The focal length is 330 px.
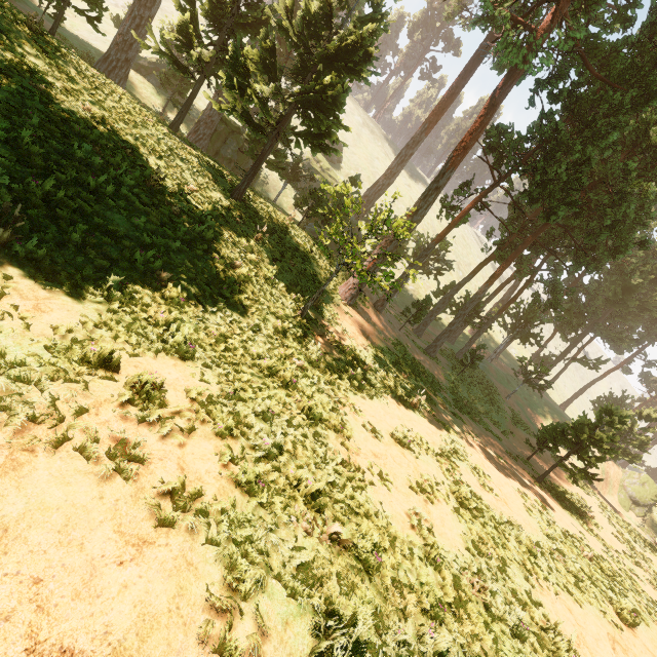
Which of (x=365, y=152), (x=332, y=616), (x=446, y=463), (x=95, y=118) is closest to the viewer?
(x=332, y=616)

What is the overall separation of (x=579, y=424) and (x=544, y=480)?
506cm

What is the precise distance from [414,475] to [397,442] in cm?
134

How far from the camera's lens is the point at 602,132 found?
719 inches

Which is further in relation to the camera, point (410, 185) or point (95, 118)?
point (410, 185)

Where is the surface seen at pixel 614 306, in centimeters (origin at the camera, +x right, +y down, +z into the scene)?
(3647, -282, 4191)

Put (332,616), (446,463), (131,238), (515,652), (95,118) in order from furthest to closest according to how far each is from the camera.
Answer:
(95,118)
(446,463)
(131,238)
(515,652)
(332,616)

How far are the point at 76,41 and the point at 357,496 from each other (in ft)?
132

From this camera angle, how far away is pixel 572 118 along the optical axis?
1944cm

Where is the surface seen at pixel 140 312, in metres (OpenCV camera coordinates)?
(-4.07, -0.34, 7.10)

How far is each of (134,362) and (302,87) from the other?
12943 millimetres

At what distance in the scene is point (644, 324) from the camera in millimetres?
46531

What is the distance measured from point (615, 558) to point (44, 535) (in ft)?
75.1

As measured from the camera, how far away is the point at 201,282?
31.6 ft

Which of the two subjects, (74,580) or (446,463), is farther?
(446,463)

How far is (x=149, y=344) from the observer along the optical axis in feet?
21.1

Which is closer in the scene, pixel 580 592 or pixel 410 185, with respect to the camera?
pixel 580 592

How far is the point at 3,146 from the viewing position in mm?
7418

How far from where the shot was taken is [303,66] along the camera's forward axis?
15.1 meters

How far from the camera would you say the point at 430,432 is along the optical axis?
12.8 metres

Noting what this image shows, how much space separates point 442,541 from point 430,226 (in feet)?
238

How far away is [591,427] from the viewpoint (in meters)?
18.6

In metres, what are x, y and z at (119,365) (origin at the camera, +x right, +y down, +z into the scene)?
(-3.48, 0.62, 5.47)
